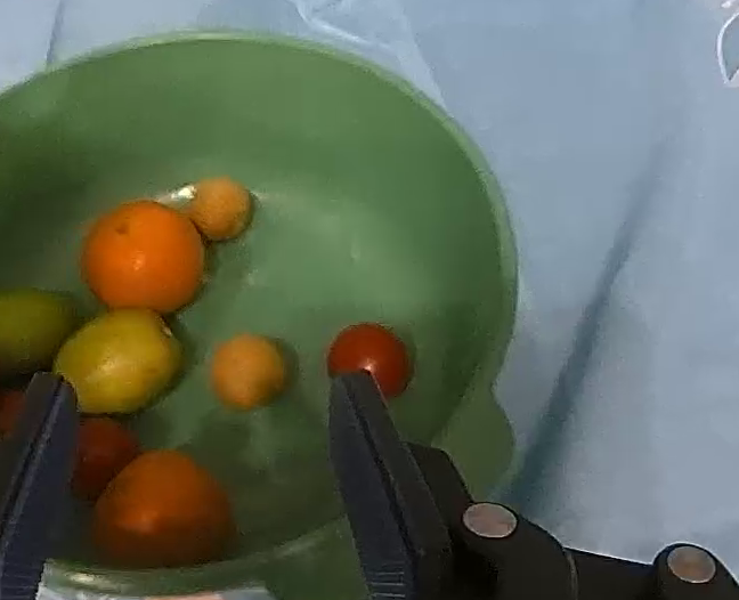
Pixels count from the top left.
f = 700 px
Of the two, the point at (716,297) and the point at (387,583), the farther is the point at (716,297).
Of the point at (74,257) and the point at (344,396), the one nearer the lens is the point at (344,396).
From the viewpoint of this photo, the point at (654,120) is 35.6 centimetres away.
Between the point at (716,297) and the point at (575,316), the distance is 8.1 centimetres.
